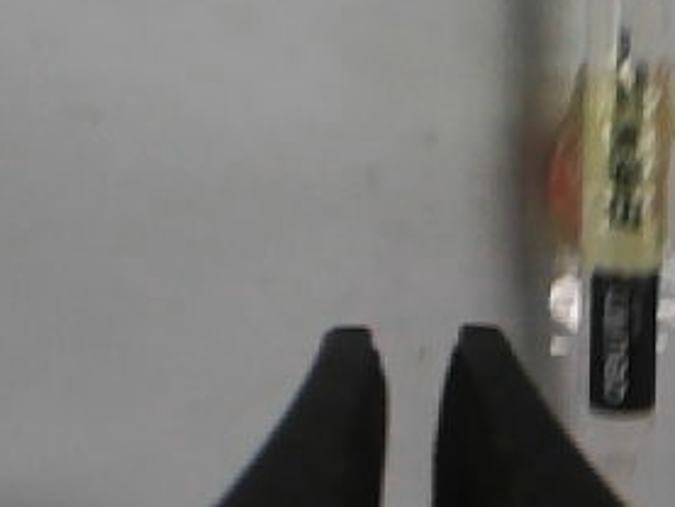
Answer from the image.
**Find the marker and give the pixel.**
(627, 171)

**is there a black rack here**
no

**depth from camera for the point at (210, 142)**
238 millimetres

